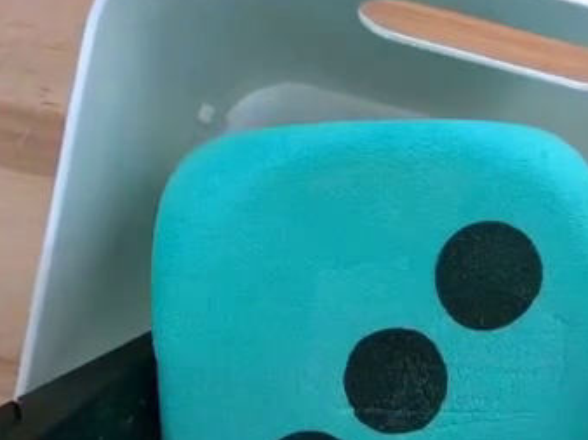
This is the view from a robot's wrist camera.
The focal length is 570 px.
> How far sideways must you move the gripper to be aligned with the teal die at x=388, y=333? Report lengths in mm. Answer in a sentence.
It's 3 mm left.
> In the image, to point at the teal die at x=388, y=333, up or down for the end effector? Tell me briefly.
Up, toward the teal die at x=388, y=333.
